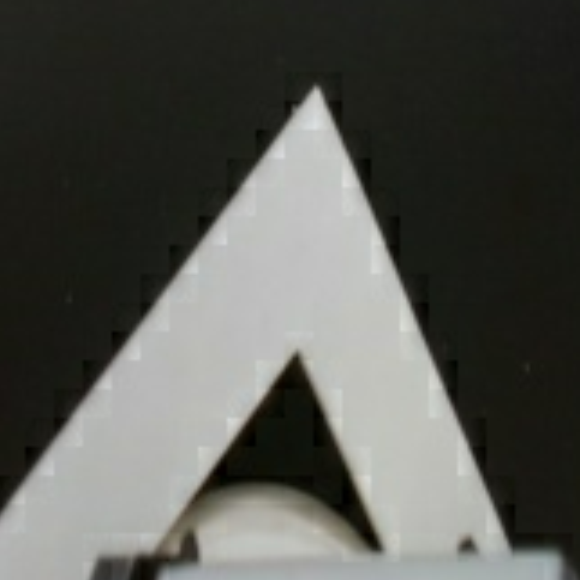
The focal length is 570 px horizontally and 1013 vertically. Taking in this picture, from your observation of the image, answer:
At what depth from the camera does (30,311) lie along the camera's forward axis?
13.1 centimetres

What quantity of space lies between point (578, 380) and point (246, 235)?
0.10m

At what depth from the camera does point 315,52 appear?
13.8 cm

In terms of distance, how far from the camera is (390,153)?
0.14 meters

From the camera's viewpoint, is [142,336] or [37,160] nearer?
[142,336]

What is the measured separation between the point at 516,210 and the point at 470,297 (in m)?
0.02

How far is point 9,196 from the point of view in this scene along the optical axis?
130 millimetres

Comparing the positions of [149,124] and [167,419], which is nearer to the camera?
[167,419]

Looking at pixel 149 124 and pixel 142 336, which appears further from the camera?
pixel 149 124

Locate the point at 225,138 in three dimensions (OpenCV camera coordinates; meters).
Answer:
(-0.015, -0.020, 0.136)

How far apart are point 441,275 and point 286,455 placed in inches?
1.85

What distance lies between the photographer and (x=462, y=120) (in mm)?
143

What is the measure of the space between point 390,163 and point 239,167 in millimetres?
38

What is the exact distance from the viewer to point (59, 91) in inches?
5.13

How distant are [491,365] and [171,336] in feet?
0.28

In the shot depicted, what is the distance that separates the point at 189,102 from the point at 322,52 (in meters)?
0.03

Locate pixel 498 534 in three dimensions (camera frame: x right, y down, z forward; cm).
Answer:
(4.4, 2.9, 11.9)

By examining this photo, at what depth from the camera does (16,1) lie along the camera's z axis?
128 mm

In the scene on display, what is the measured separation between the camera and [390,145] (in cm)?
14.1

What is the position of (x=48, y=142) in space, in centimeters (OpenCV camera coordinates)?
(-5.5, -1.9, 13.0)

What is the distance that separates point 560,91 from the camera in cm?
14.6
